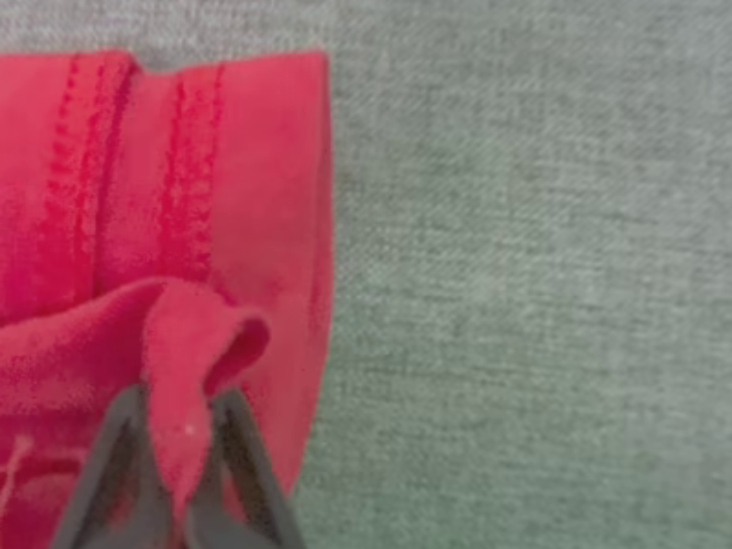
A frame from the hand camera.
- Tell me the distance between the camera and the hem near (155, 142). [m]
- 0.109 m
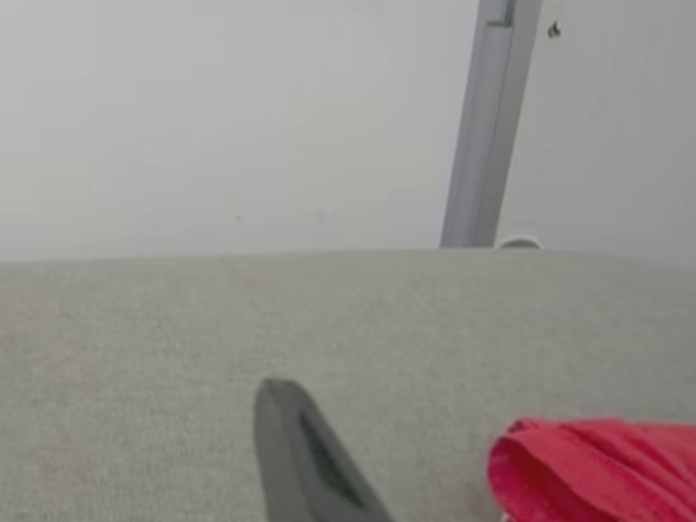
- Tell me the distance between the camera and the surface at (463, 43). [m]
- 0.628 m
